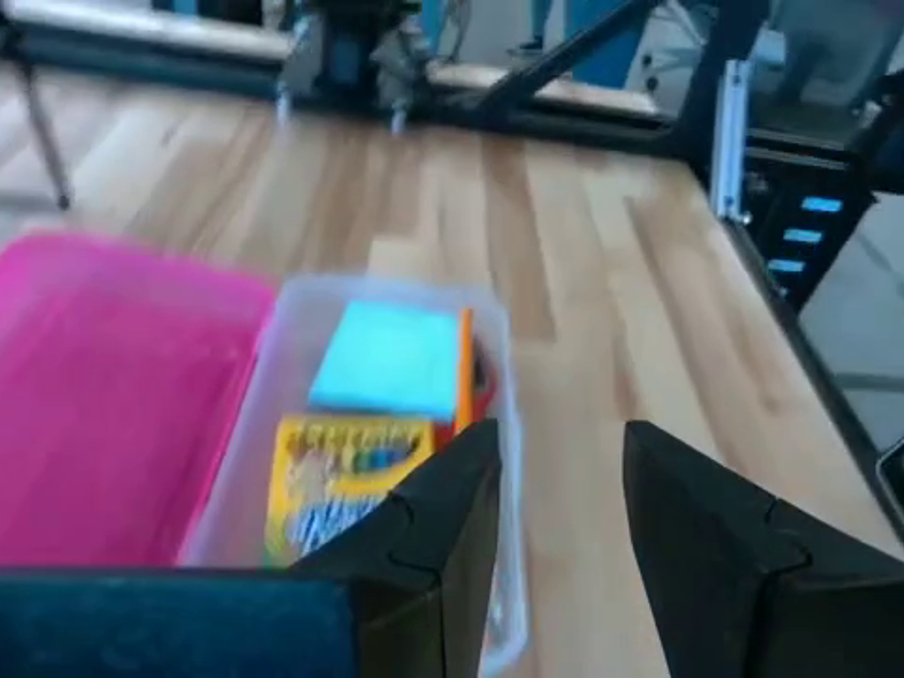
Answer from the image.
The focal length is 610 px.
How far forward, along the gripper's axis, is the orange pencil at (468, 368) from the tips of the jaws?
8.3 inches
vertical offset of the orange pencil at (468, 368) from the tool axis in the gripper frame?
2.8 inches down
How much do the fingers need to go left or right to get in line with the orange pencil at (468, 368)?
1.5 inches to the left
